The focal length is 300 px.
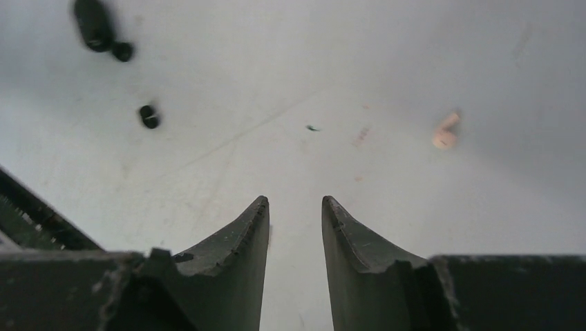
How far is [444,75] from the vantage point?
24.6cm

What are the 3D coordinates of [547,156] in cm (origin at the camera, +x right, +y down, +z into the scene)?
(19.5, -0.7, 22.7)

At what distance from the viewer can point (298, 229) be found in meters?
0.290

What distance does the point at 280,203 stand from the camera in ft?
0.963

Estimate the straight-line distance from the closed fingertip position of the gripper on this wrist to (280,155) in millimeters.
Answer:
146

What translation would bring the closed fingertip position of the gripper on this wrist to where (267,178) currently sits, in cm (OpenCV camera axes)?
(-2.8, -0.5, 14.7)

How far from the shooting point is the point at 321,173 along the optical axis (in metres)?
0.280

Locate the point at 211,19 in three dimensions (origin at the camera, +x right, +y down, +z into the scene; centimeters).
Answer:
(-8.7, -15.2, 30.6)

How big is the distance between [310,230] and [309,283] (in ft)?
0.171

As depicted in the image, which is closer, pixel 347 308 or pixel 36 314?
pixel 36 314

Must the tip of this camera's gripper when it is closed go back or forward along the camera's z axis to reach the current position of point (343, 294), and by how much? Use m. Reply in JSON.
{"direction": "back", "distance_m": 0.060}

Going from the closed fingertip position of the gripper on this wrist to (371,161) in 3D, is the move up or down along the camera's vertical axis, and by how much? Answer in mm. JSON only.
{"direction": "up", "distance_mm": 22}

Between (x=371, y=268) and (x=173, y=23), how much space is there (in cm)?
34.5

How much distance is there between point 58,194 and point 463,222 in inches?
18.53

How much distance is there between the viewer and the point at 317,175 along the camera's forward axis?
11.08 inches

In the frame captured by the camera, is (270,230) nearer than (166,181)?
Yes

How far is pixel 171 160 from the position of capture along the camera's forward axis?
32.9cm

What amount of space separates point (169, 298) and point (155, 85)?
13.19 inches

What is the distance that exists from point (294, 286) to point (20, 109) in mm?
431

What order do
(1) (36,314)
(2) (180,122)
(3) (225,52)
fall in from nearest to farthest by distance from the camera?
(1) (36,314), (3) (225,52), (2) (180,122)

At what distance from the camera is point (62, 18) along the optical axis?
36.6 cm

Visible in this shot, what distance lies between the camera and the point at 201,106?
315mm

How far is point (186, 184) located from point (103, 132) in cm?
13.2

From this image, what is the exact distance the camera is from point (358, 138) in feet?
0.881

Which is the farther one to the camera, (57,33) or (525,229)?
(57,33)

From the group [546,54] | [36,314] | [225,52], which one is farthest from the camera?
[225,52]

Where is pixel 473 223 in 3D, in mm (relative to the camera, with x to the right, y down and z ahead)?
(147, 47, 244)
